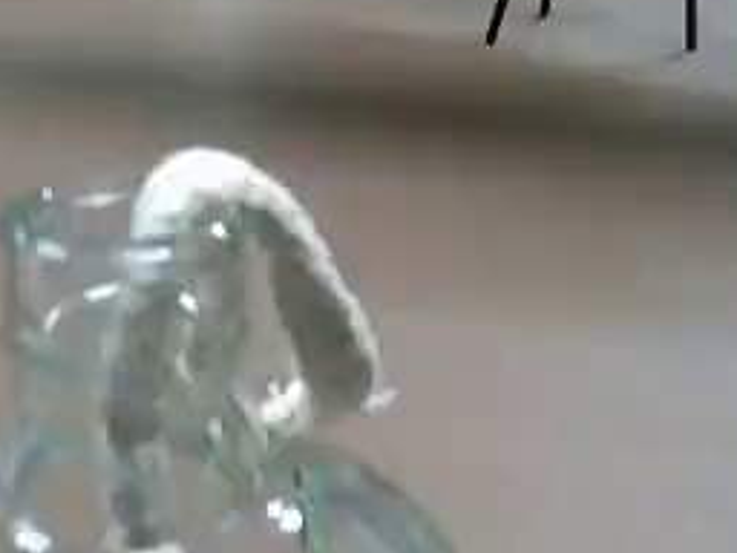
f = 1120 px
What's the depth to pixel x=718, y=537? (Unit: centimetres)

Approximately 22.4 cm.

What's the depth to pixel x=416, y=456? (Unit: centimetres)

Approximately 23.9 cm.

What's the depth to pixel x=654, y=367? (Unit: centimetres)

Approximately 29.0 cm.

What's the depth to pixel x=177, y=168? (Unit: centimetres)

Approximately 10.7 cm.

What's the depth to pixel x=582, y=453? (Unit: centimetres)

Approximately 24.8 cm.

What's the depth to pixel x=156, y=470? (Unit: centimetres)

Approximately 11.9 cm.

